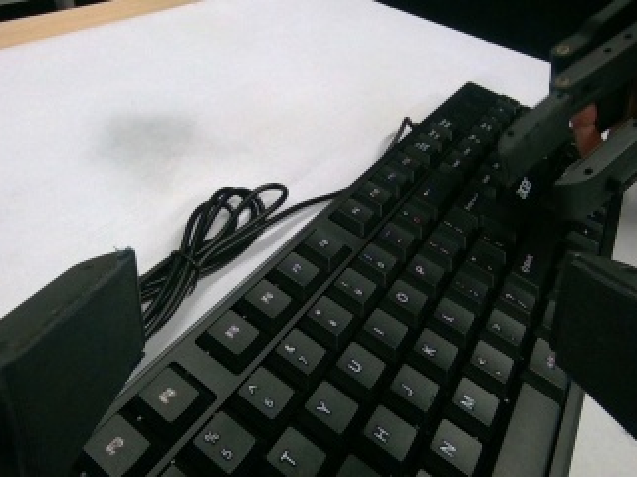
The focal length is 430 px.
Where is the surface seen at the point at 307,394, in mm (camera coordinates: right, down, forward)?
(-4, 52, 143)

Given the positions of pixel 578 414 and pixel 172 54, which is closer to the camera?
pixel 578 414

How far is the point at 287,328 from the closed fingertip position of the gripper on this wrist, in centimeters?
5.4

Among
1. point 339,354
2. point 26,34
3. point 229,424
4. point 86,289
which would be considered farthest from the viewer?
point 26,34

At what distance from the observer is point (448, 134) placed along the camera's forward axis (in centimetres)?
27.2

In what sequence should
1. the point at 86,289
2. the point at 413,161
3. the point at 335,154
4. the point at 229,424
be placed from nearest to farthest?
the point at 86,289, the point at 229,424, the point at 413,161, the point at 335,154

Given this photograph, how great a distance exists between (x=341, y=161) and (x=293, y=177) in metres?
0.035

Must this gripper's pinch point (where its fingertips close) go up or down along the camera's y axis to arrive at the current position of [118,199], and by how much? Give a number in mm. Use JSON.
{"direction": "up", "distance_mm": 27}

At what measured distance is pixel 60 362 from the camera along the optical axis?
0.062 metres

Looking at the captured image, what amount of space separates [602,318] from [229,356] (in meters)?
0.108

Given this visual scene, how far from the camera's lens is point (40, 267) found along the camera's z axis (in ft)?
0.588

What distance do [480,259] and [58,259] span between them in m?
0.188

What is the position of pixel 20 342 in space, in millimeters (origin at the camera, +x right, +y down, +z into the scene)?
(-39, 14, 55)

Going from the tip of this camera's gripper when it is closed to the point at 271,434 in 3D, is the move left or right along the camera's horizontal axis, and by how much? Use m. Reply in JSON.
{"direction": "left", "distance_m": 0.021}

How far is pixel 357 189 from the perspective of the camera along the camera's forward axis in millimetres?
221

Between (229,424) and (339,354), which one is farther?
(339,354)

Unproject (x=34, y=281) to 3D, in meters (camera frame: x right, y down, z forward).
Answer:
(-0.117, 0.018, 0.174)

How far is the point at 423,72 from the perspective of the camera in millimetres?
381

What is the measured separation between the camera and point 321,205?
235 mm

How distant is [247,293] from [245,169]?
0.354 feet

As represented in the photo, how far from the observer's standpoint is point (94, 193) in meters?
0.216

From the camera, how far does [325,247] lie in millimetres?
184

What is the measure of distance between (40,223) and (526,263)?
0.227m

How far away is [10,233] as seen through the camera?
19.0 centimetres

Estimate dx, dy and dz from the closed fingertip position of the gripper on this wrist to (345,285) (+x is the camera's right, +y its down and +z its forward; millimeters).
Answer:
(4, 11, 59)

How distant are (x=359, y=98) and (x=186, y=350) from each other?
245 millimetres

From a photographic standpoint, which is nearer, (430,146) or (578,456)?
(578,456)
